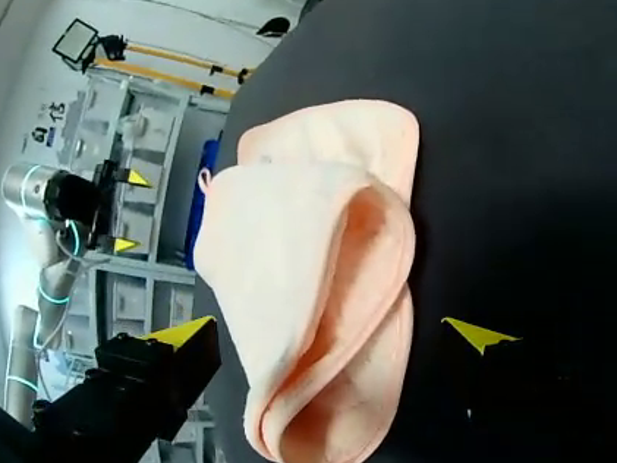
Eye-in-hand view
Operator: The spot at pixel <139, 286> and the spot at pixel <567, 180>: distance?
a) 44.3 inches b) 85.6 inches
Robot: b
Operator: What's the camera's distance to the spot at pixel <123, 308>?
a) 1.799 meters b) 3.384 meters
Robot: a
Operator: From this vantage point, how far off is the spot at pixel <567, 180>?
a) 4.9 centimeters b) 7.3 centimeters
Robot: b
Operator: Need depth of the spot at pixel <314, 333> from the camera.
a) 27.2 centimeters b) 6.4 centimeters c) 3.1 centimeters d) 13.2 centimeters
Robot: d
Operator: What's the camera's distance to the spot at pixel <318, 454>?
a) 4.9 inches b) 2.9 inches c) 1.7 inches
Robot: a
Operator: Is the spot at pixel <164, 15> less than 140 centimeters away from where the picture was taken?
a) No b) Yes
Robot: a
